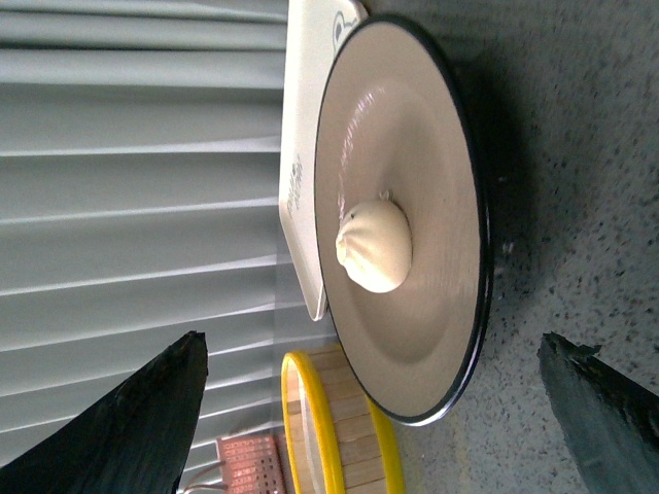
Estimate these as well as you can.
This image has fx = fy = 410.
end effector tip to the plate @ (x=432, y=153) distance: 14.1 cm.
